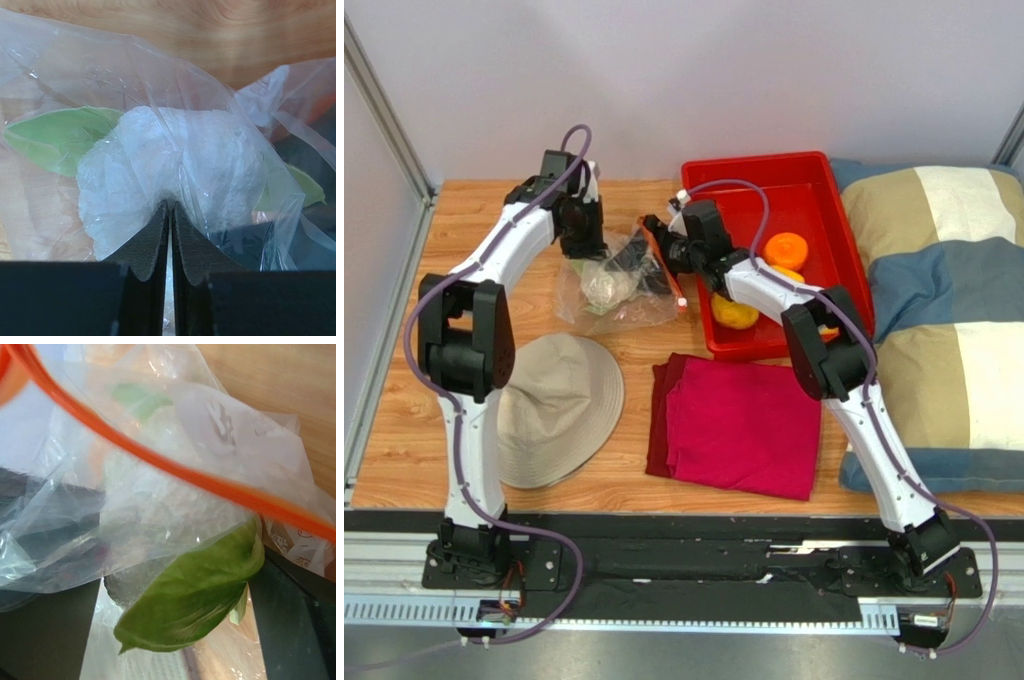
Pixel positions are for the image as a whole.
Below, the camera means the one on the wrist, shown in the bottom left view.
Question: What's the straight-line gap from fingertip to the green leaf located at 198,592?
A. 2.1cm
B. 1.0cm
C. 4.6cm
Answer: C.

